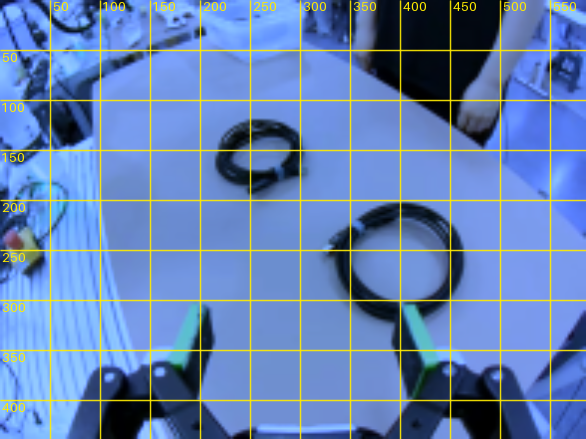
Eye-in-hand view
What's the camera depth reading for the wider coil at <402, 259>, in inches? 14.9
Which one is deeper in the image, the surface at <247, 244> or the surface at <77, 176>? surface at <77, 176>
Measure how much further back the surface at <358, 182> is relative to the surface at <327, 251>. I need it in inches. 3.0
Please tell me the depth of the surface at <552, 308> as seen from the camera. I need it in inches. 12.2
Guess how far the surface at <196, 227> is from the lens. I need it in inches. 17.2
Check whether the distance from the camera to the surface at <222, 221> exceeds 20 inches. No
